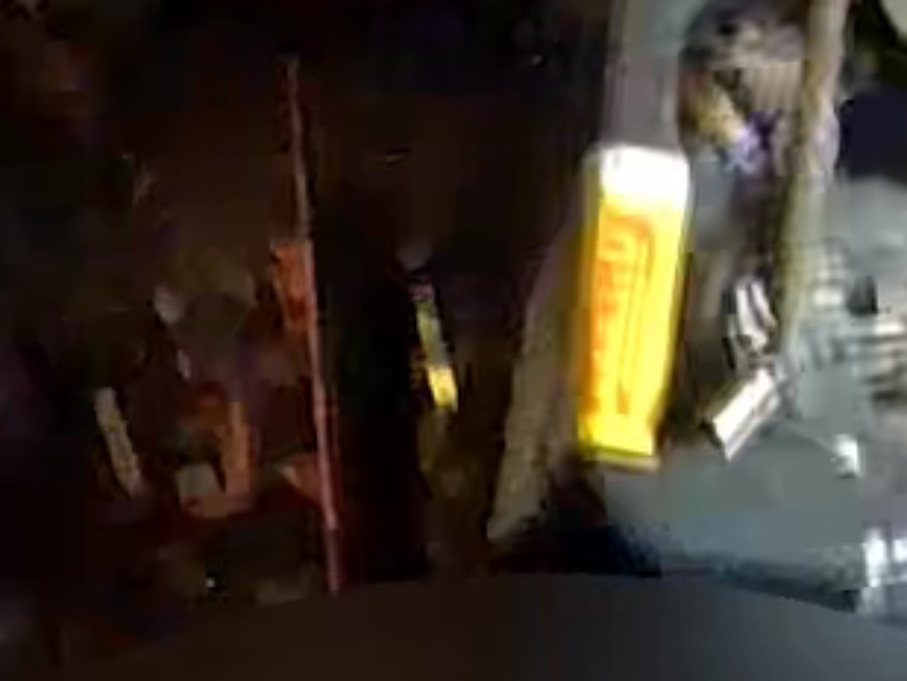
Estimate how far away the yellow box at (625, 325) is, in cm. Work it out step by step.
Endpoints: (643, 145), (623, 467)
True size: about 9.9 cm
Size in the image = sqrt((643 - 623)^2 + (467 - 145)^2) = 323 px
Focal length: about 1770 px
Depth = focal length * true size / size in the image = 1770 * 9.9 / 323 = 54.3 cm
